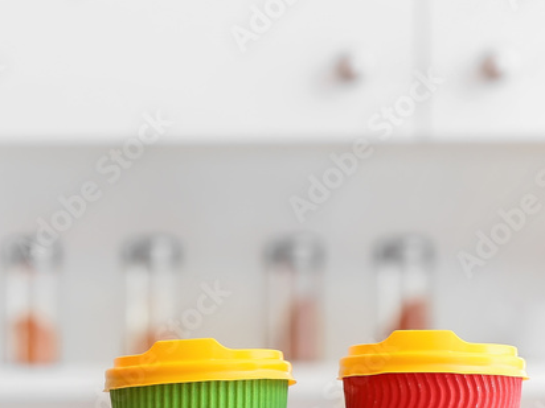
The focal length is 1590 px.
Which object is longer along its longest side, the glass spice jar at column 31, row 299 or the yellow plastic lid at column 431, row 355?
The glass spice jar.
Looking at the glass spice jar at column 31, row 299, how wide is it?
0.045 metres.
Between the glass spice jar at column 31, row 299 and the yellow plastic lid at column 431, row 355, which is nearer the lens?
The yellow plastic lid.
